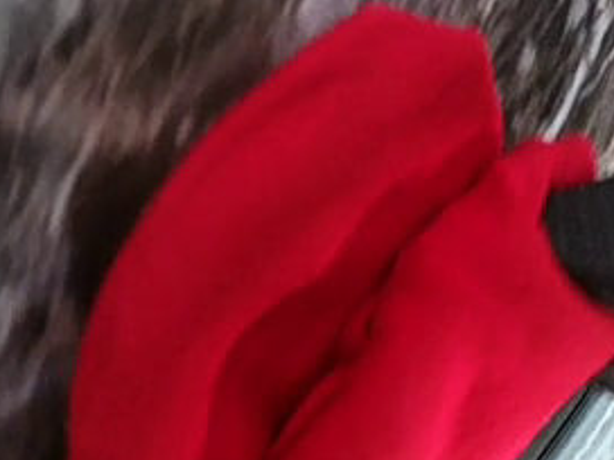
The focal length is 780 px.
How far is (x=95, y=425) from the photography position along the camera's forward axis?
0.254 ft

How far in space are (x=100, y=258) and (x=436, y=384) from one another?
0.043 m

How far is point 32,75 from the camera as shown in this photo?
0.202ft

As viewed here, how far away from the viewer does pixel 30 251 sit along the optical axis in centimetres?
6.8

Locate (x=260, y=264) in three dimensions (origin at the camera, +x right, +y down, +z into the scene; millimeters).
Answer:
(-5, 4, 82)

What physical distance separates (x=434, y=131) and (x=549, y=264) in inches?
0.97

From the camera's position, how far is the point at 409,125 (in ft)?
0.304

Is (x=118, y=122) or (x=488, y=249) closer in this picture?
(x=118, y=122)

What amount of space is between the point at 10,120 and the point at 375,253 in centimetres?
4.8

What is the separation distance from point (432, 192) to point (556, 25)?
5.0 cm

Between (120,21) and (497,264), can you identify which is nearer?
(120,21)

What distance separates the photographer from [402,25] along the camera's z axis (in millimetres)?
89

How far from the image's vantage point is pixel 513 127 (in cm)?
12.7

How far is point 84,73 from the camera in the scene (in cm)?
6.5

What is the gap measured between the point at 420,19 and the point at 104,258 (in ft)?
0.155

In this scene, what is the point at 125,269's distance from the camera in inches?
2.96

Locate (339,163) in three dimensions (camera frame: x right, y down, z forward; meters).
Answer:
(0.004, -0.007, 0.086)

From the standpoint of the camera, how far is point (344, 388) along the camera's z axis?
0.090 meters

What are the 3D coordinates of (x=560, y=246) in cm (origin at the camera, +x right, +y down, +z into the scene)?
(3.5, 0.3, 10.4)

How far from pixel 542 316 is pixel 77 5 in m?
0.070
